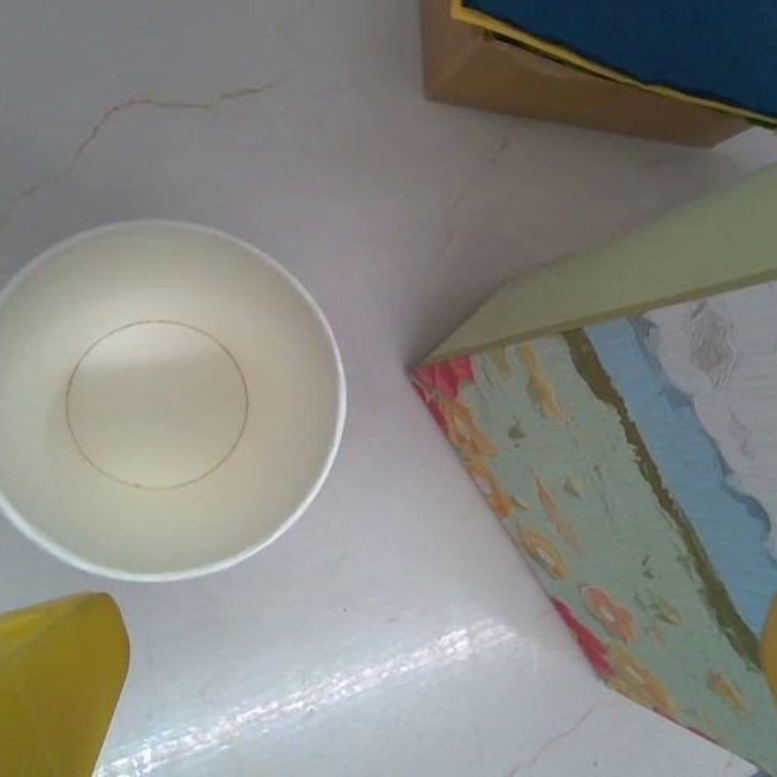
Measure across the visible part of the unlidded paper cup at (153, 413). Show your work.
Physical size ≈ 8.6 cm
Opposite edges: (153, 222), (153, 580)
Size in the image = 580 - 222 = 358 px
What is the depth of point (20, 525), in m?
0.14
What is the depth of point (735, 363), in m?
0.15
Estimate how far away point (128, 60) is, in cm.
26.2
